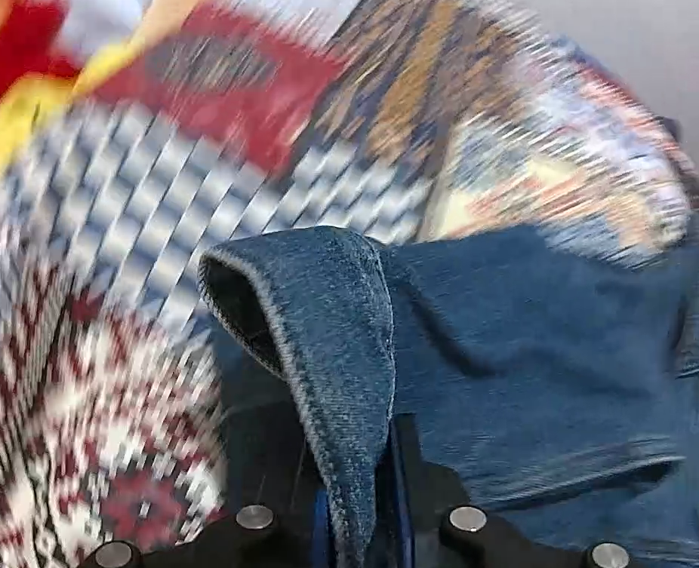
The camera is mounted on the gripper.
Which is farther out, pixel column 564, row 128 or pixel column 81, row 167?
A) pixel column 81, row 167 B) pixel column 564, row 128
B
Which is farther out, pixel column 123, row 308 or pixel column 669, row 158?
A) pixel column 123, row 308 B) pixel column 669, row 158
B
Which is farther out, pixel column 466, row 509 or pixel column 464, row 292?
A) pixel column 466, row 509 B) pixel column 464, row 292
B
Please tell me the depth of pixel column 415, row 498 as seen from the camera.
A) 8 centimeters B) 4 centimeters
A
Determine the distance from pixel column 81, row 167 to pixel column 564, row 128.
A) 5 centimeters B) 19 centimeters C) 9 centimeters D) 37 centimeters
D
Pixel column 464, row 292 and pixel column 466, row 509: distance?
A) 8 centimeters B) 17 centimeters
B
